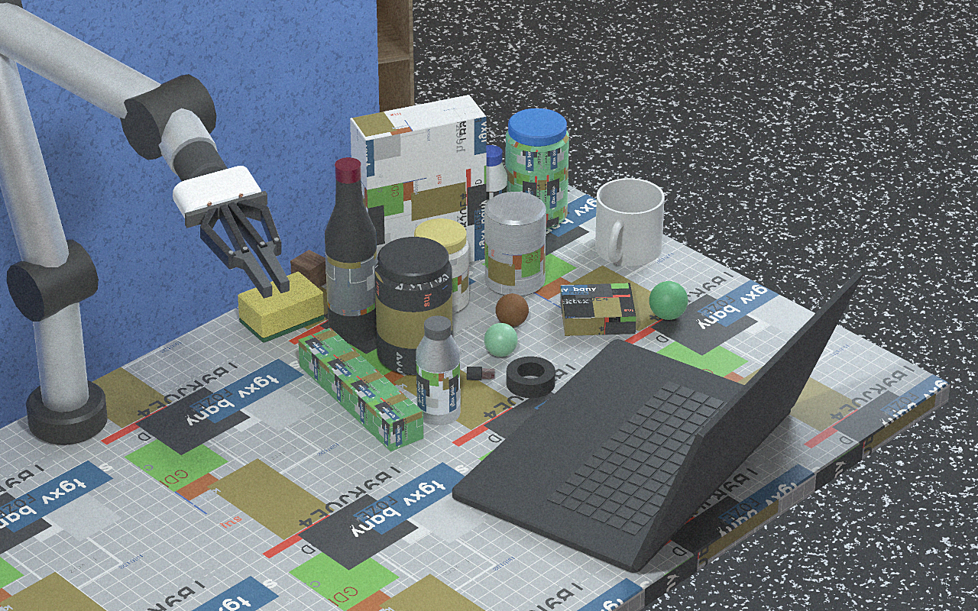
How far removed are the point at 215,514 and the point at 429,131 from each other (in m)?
0.566

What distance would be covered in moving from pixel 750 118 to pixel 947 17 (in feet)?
1.996

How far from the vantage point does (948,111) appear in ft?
17.130

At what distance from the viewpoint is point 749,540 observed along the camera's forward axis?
4.124 metres

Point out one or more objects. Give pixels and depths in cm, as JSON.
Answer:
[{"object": "jar", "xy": [539, 160], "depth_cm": 329.9}]

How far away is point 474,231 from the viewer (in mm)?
3279

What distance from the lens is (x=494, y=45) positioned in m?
5.442

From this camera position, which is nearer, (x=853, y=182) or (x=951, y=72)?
(x=853, y=182)

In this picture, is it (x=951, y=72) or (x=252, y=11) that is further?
(x=951, y=72)

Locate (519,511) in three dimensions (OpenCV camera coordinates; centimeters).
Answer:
(3.3, 22.3, 287.5)

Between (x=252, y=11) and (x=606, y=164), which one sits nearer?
(x=252, y=11)

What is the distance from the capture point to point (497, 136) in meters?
5.141

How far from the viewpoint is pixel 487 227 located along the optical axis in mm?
3205

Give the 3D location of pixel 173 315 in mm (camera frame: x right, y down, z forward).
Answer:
(-425, 13, 3582)

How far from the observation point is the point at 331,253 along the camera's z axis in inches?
121.85

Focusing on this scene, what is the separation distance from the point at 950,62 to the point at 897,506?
1.469 m

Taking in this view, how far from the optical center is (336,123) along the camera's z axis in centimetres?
365.9

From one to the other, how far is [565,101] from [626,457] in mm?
2369
